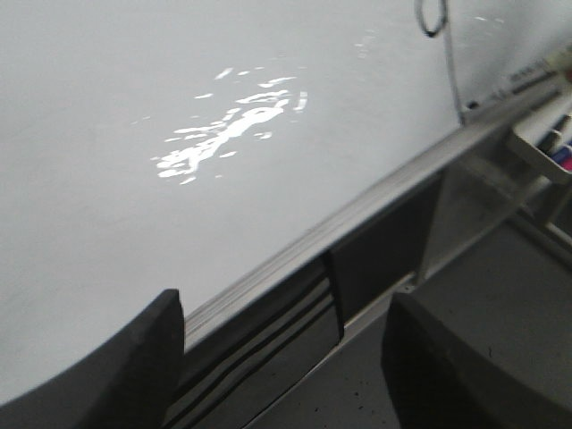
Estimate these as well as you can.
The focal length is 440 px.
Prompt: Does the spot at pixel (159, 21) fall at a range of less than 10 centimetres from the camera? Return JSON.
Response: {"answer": false}

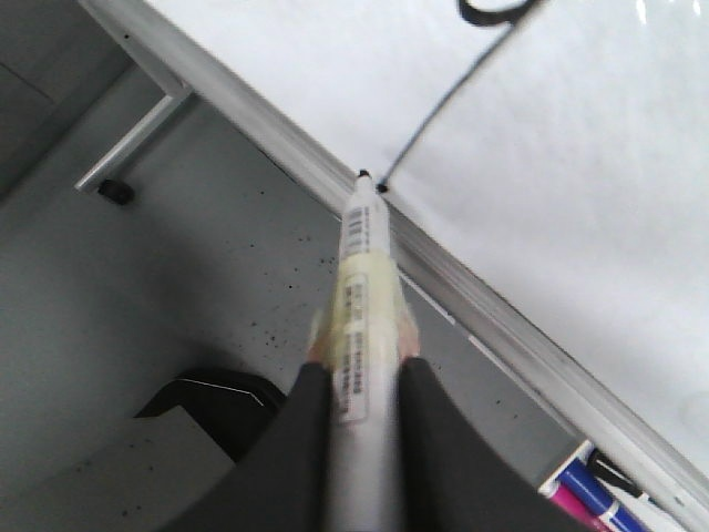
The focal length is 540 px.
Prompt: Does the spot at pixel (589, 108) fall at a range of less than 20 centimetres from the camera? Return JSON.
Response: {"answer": true}

